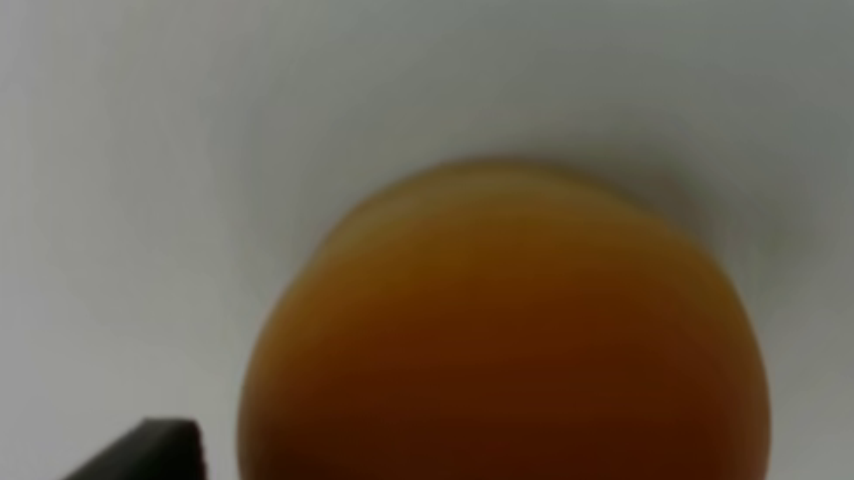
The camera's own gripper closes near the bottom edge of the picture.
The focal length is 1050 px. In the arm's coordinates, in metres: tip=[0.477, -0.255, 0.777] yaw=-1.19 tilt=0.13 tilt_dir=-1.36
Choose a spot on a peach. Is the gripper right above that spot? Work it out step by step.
Peach: at (503, 383)
Where the gripper would land: (591, 463)
Gap right in the picture ~ -0.010 m
Gap up in the picture ~ 0.008 m
Picture right, in the arm's axes = (cos(yaw), sin(yaw)) = (cos(-1.19), sin(-1.19)) = (0.372, -0.928)
Picture up, in the arm's axes = (-sin(yaw), cos(yaw)) = (0.928, 0.372)
Move = gap right * picture right + gap up * picture up = -0.010 * (0.372, -0.928) + 0.008 * (0.928, 0.372) = (0.004, 0.012) m
New position = tip + move = (0.477, -0.255) + (0.004, 0.012) = (0.481, -0.243) m
Length of the move = sqrt(0.004**2 + 0.012**2) = 0.013 m
Lined up (within 0.02 m)? 0.013 < 0.02, so yes
